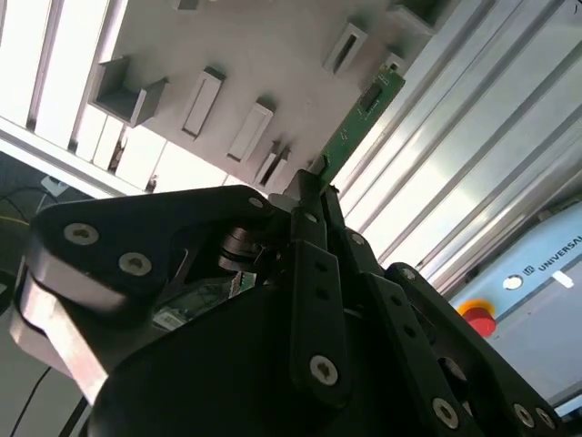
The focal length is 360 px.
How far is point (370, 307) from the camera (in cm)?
9.5
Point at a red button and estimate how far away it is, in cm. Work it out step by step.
Position in the image: (479, 319)
Edge pixels: (470, 309), (493, 332)
Apparent span = sqrt((493 - 470)**2 + (332 - 309)**2) = 33 px
Real span ~ 2.9 cm
Distance from the camera = focal length * real span / apparent span = 360 * 2.9 / 33 = 31.6 cm
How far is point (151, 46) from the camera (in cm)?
28.1
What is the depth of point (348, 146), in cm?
16.1
